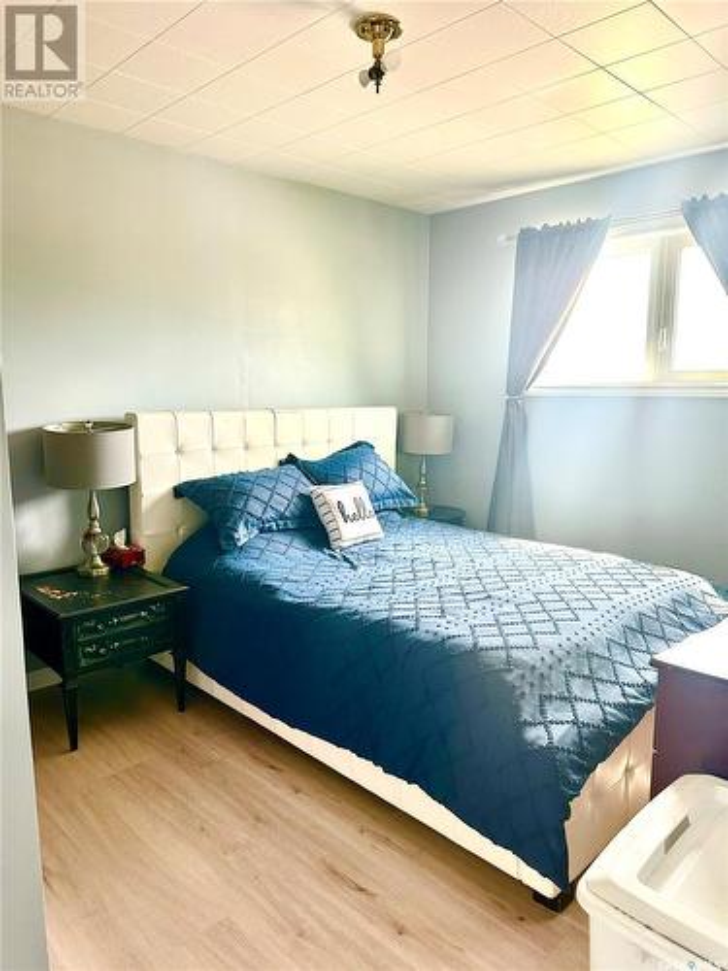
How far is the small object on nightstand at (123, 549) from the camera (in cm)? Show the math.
Edge pixels: (112, 536), (143, 566)
Physical size ≈ 19.1 cm
Size in the image = √((143 - 112)² + (566 - 536)²) = 43 px
Focal length ≈ 660 px
Depth = focal length × physical size / size in the image = 660 × 19.1 / 43 = 293.2 cm
